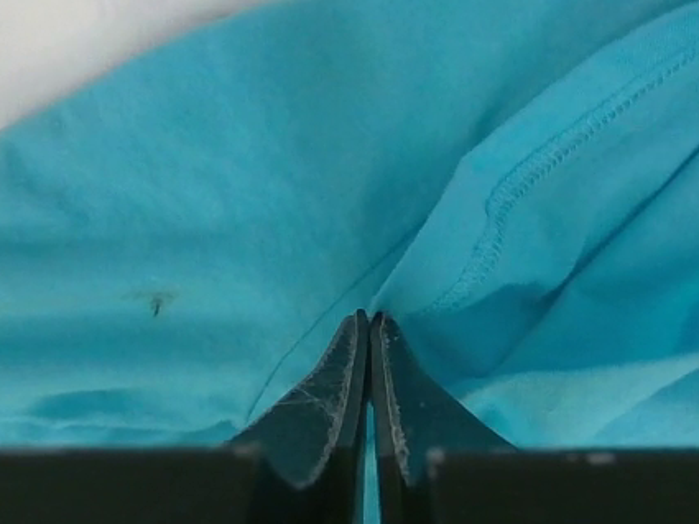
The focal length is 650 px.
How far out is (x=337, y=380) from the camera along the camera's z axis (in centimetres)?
10.5

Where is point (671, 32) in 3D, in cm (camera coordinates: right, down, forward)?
(7.6, -5.4, 14.7)

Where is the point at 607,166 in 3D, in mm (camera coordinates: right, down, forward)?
(65, -24, 158)

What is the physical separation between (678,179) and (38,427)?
184 millimetres

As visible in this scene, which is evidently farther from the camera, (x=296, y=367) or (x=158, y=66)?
(x=296, y=367)

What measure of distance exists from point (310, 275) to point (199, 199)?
1.32 inches

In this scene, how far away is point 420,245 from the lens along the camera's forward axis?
15.7 cm

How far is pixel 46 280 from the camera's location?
16.5 cm

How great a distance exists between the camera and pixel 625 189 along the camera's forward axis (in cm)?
16.1

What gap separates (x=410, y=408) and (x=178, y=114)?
9.7 centimetres

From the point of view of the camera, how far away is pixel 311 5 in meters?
0.148

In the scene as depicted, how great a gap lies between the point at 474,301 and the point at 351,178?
0.045 m

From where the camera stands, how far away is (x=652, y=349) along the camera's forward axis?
166 mm

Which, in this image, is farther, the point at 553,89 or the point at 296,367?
the point at 296,367

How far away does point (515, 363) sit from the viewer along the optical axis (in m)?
0.169

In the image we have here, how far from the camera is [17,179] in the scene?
160 mm

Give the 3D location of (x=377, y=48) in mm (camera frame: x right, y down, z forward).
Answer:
(7, -51, 152)

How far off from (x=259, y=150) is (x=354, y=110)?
25 millimetres

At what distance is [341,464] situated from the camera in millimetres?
71

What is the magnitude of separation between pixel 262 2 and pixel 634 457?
0.146 m
